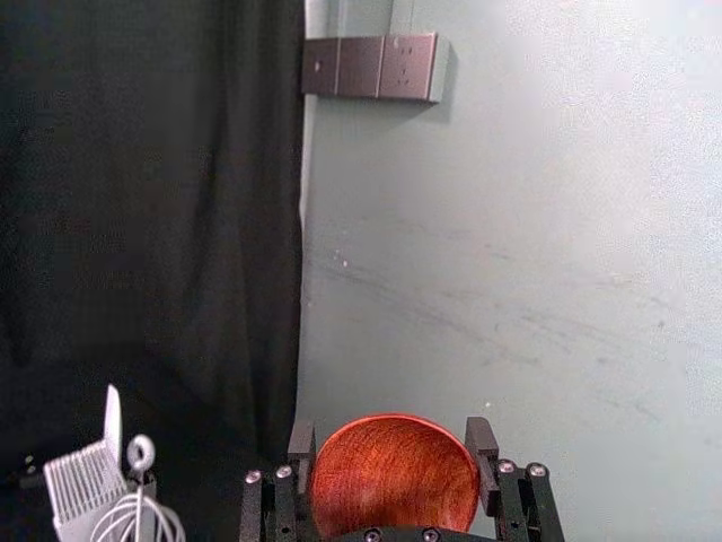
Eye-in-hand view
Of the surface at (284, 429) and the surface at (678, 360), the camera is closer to the surface at (678, 360).
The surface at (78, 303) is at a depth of 72.9 cm.
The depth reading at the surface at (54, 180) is 64.8 cm.
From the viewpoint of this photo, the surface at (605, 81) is 51.4 cm away.
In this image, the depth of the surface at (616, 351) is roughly 56.0 cm.
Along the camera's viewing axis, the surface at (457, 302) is 69.4 cm out.
